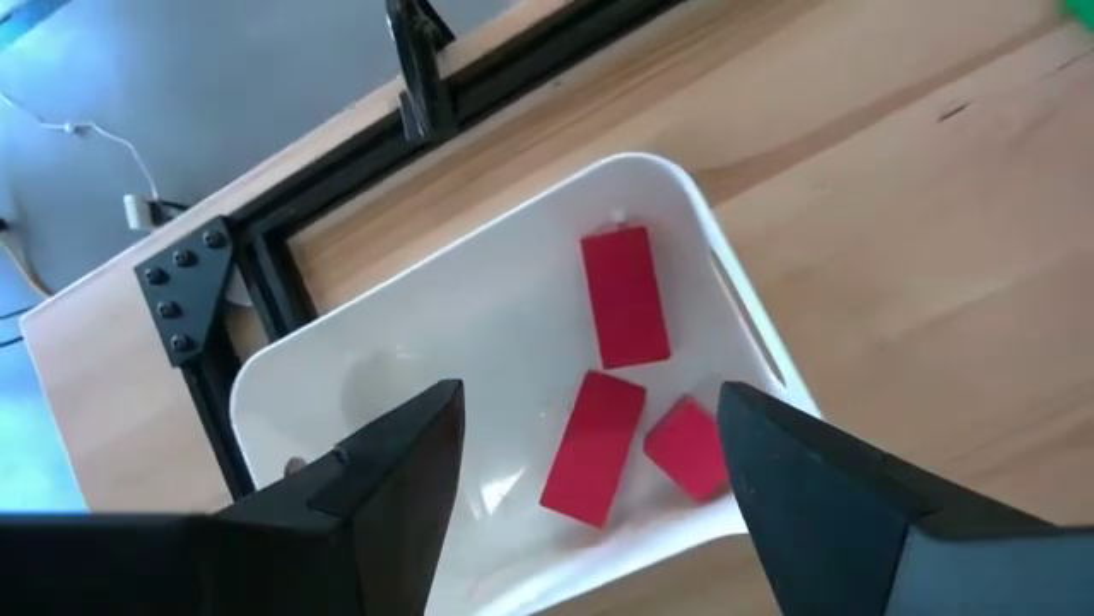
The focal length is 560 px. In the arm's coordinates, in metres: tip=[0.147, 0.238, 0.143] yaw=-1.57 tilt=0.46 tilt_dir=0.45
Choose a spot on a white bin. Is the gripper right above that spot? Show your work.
White bin: at (481, 317)
Spot straight below the gripper: (643, 375)
Gap right in the image: about -0.081 m
Gap up in the image: about 0.028 m
Image right, in the arm's axes = (cos(yaw), sin(yaw)) = (cos(-1.57), sin(-1.57)) = (0.001, -1.000)
Image up, in the arm's axes = (-sin(yaw), cos(yaw)) = (1.000, 0.001)
Move = gap right * image right + gap up * image up = -0.081 * (0.001, -1.000) + 0.028 * (1.000, 0.001) = (0.028, 0.081) m
Target = tip + move = (0.147, 0.238) + (0.028, 0.081) = (0.175, 0.319) m
Distance to move = sqrt(0.028^2 + 0.081^2) = 0.086 m
Lined up (within 0.02 m)? 0.086 >= 0.02, so no
